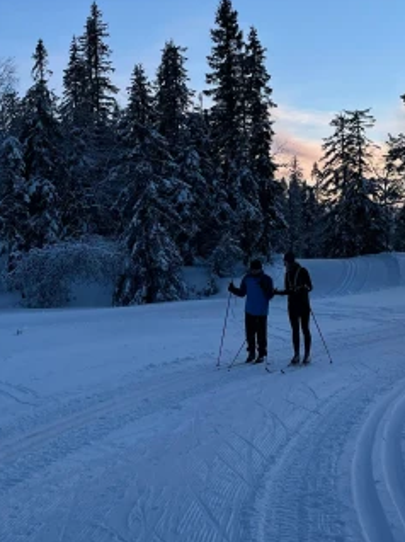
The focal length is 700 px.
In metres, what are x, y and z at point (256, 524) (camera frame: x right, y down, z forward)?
(0.39, 1.67, 5.03)

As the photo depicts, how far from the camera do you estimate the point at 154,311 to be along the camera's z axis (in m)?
22.3

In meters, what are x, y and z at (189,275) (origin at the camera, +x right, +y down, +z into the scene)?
(-0.59, 0.11, 37.15)

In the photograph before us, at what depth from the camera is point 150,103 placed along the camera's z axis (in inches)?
1284

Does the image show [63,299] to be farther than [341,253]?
No

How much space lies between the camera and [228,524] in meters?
5.09

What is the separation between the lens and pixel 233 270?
3593 centimetres

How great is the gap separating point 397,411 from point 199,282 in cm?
2875

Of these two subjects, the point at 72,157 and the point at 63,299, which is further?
the point at 72,157

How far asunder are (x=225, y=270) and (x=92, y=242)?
6.50 meters

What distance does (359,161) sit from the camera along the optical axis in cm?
4280

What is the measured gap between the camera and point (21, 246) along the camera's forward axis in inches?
1401

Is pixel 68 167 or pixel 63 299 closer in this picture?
pixel 63 299

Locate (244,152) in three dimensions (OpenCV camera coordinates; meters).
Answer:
(2.13, -6.15, 35.86)

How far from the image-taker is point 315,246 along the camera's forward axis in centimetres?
5168

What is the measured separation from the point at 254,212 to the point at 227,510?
29352 mm

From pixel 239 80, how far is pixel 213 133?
355cm

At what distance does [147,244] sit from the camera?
3124 cm

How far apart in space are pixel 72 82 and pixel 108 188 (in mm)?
18965

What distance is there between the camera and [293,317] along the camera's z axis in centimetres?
1220

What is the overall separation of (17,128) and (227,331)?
79.8 feet
